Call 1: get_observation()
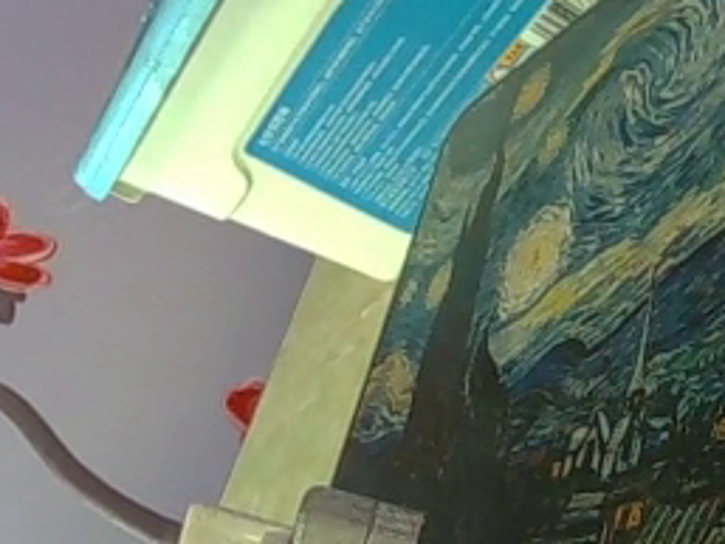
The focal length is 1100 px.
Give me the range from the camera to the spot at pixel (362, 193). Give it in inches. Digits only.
22.4
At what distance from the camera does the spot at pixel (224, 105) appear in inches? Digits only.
20.7
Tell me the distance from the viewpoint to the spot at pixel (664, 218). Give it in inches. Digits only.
9.1
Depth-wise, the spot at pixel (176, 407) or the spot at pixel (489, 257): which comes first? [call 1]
spot at pixel (489, 257)
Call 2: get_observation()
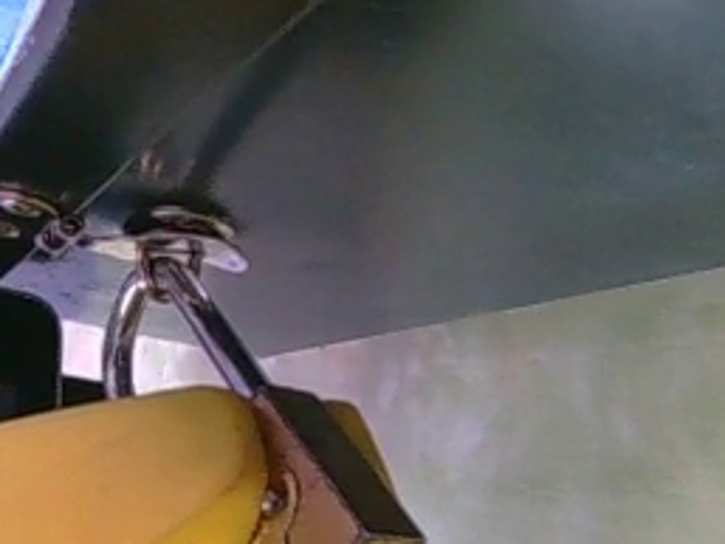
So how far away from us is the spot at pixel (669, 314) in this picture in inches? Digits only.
7.3
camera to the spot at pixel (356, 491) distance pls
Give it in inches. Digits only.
4.1
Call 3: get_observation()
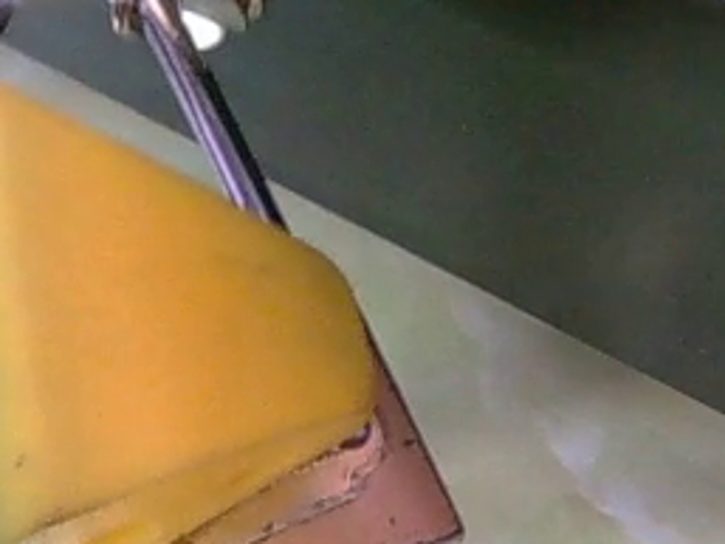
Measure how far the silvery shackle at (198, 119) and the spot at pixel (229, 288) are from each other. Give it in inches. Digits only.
1.2
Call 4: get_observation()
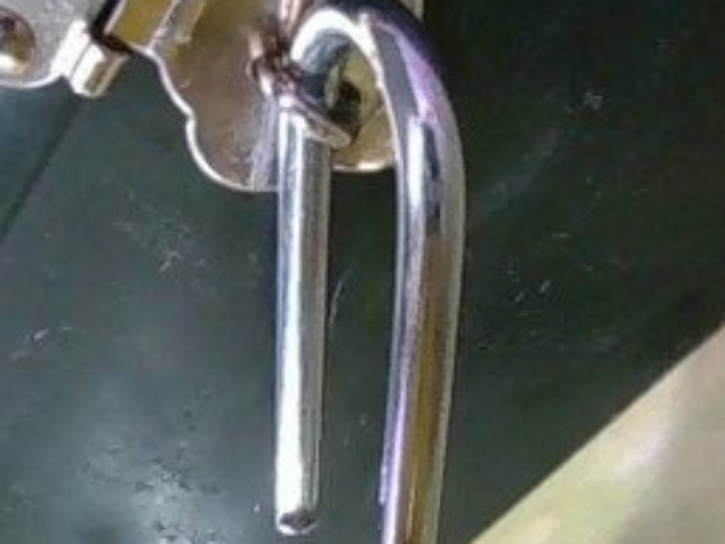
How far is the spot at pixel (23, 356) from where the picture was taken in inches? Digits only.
4.5
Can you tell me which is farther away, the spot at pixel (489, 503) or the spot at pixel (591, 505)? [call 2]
spot at pixel (489, 503)
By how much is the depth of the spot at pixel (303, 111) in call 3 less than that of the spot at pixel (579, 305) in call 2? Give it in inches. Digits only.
2.6
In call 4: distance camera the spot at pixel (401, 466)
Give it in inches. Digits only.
3.3
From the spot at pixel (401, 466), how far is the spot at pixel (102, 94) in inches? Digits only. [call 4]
1.5
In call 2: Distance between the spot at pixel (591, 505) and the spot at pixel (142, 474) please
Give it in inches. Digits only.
4.6
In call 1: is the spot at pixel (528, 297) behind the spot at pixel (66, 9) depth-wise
no
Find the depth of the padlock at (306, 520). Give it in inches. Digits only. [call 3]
3.6
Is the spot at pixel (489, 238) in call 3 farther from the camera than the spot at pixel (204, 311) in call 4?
yes
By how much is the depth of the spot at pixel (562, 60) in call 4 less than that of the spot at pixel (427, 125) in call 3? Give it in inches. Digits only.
1.2
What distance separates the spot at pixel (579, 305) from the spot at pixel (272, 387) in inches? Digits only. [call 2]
4.3
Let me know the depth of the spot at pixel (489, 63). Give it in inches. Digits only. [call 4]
3.7
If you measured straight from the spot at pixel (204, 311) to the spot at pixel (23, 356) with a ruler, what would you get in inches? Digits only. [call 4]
0.8
